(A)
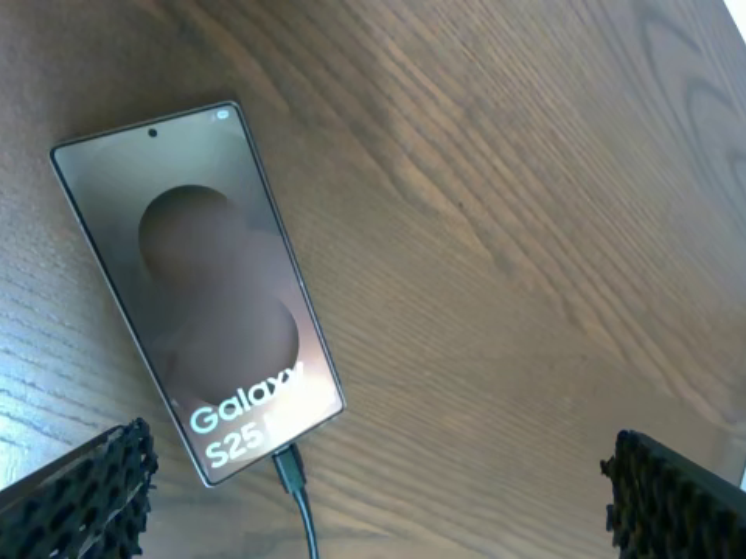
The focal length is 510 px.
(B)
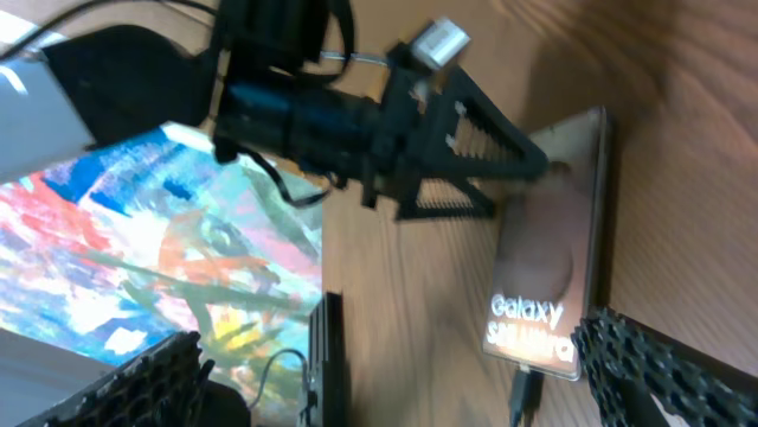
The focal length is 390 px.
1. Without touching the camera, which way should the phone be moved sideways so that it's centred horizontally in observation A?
right
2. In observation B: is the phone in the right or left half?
right
